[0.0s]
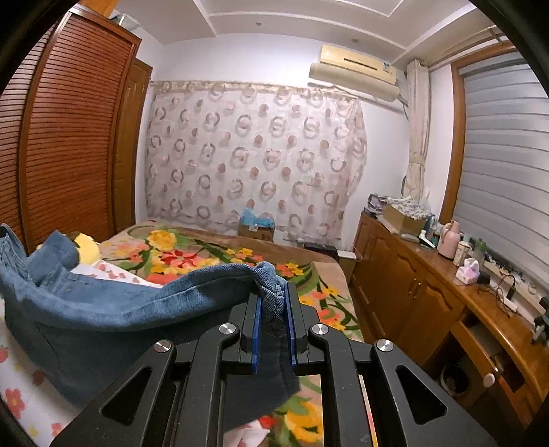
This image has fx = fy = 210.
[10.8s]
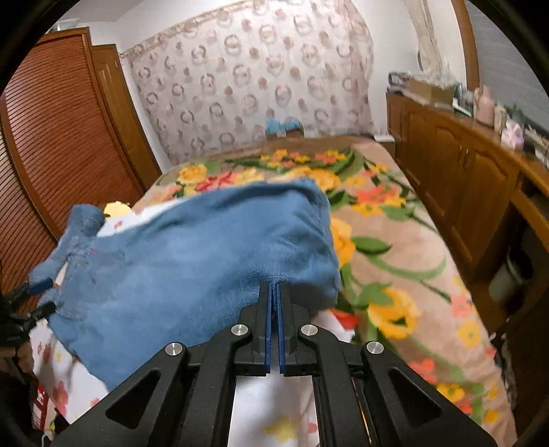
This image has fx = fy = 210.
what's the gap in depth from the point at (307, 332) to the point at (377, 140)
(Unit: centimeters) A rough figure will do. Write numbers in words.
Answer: One hundred forty-seven centimetres
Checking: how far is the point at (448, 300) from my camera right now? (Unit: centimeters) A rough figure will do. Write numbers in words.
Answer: Thirty-four centimetres
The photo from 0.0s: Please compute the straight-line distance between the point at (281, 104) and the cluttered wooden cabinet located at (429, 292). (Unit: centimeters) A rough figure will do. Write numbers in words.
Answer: One hundred ninety-five centimetres
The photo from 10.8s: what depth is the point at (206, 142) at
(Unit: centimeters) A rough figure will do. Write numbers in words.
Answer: One hundred ninety-three centimetres
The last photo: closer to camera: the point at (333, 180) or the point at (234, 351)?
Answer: The point at (234, 351)
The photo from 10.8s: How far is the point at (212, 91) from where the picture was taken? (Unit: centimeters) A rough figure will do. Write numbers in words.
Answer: One hundred fifty-eight centimetres
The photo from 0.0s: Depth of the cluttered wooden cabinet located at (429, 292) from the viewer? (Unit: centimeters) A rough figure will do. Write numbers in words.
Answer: Ninety-six centimetres
